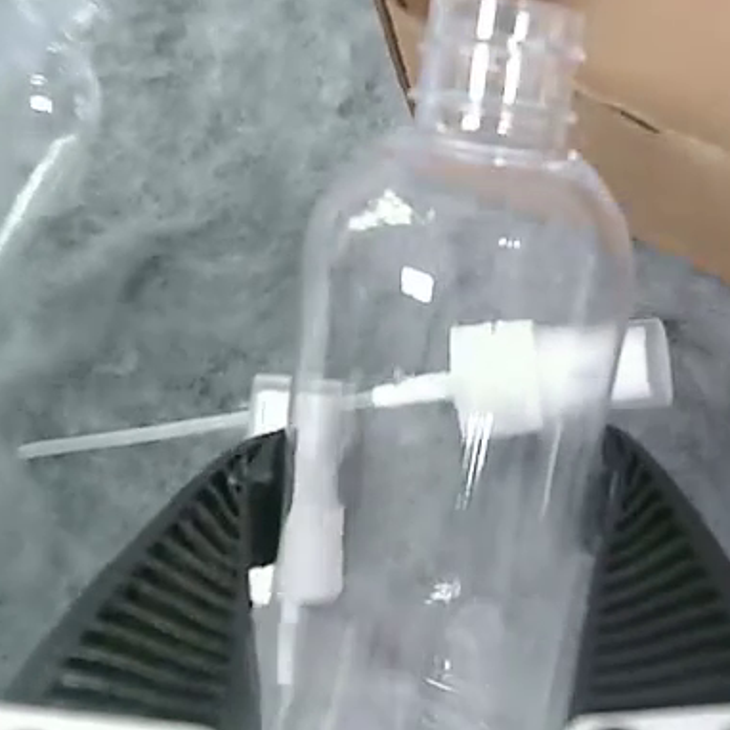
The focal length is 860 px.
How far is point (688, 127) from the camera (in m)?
0.195
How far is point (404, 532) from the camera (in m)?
0.125
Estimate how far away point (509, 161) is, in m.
0.117
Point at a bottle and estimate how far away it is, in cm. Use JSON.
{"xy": [469, 264], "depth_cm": 11.8}
